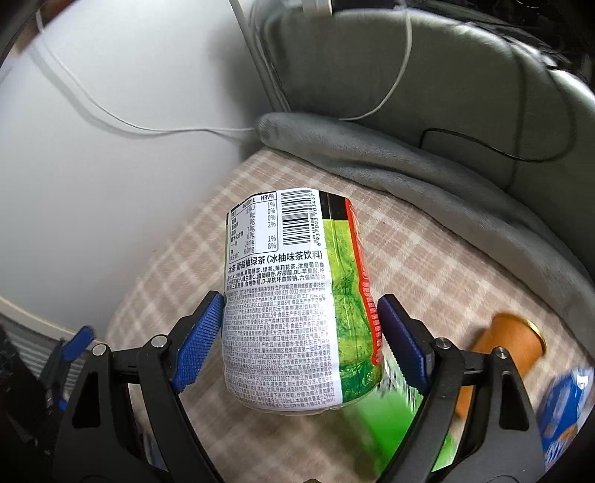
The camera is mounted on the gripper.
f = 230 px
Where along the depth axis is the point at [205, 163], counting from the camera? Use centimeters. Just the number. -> 35.8
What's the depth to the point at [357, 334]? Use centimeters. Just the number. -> 8.1
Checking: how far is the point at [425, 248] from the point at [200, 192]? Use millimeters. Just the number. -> 361
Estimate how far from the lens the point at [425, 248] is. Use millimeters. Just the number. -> 213
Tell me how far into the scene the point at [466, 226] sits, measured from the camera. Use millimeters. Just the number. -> 189
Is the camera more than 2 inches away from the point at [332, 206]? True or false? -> True
